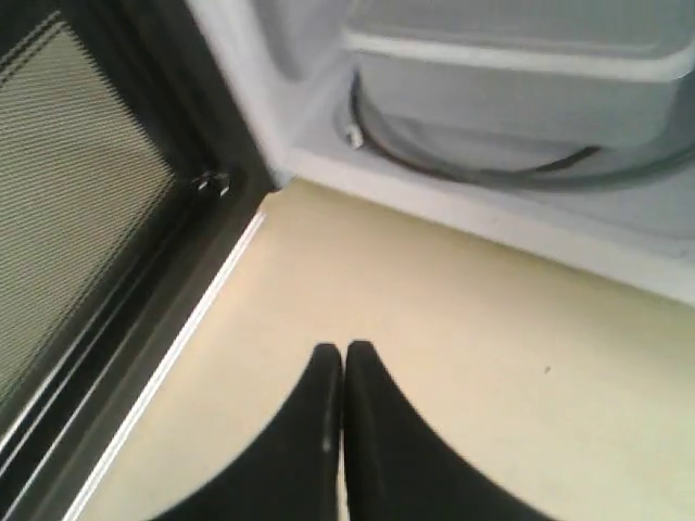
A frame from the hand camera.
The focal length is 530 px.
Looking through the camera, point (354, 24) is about 32.1 cm away.
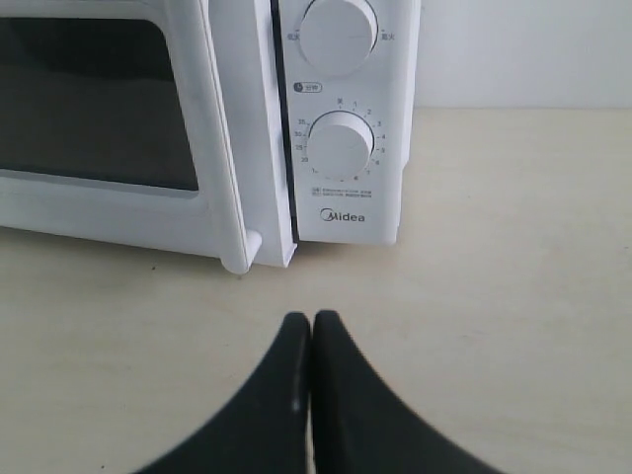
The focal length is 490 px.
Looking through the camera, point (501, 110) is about 64.9 cm away.
